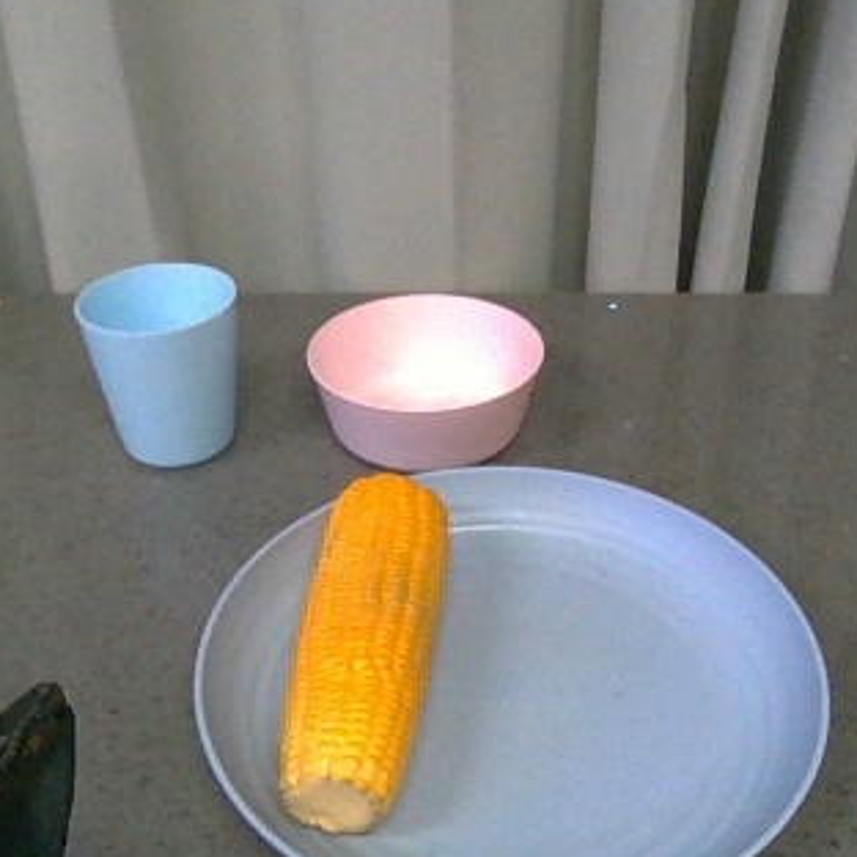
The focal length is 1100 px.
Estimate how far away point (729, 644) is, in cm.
42.2
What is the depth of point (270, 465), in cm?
55.5
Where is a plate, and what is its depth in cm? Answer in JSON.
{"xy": [624, 701], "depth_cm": 40.8}
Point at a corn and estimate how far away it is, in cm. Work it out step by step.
Pixel: (363, 646)
Edge pixels: (296, 639), (431, 668)
Size in pixels = √((431 - 296)² + (668 - 639)²) = 138 px
Real size ≈ 4.8 cm
Depth = focal length · real size / size in pixels = 1100 · 4.8 / 138 = 38.3 cm
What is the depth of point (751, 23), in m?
0.60
